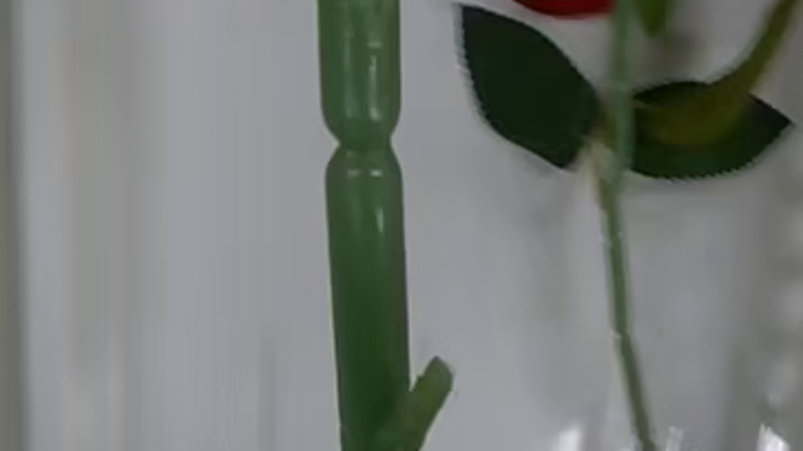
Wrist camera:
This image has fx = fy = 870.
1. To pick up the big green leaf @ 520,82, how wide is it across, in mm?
30 millimetres.
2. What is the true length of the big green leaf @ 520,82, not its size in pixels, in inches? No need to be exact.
2 inches.
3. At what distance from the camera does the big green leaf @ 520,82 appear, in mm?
266 millimetres.
